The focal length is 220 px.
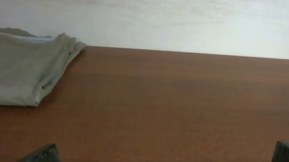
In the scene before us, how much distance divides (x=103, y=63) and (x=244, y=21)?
392 millimetres

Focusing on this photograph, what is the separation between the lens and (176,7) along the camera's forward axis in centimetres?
57.0

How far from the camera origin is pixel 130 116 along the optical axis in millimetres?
377

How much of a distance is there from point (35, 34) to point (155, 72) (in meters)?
0.362

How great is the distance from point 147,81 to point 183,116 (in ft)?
0.425

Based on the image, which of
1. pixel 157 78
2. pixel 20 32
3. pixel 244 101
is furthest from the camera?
pixel 20 32

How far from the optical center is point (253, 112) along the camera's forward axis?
395mm

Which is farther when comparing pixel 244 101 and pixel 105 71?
pixel 105 71

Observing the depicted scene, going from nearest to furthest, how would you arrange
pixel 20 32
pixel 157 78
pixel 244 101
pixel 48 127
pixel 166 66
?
1. pixel 48 127
2. pixel 244 101
3. pixel 157 78
4. pixel 166 66
5. pixel 20 32

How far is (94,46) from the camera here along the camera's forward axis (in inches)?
24.28

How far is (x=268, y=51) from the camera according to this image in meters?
0.617

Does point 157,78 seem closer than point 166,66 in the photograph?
Yes

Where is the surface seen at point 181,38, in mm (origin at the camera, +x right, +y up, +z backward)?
(104, 121, -612)

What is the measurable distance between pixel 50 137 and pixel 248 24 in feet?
1.782

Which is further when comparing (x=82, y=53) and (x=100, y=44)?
(x=100, y=44)

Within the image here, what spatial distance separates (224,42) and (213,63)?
3.76 inches

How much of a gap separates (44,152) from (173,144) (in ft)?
0.852

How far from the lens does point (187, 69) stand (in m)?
0.525

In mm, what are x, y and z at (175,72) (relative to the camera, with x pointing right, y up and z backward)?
(74, 19, -512)

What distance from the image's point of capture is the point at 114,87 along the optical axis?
0.448m

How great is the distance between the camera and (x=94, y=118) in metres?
0.370

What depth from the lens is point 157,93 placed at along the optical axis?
43.6 centimetres

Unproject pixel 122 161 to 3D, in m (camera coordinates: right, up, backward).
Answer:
(-0.028, -0.107, -0.300)
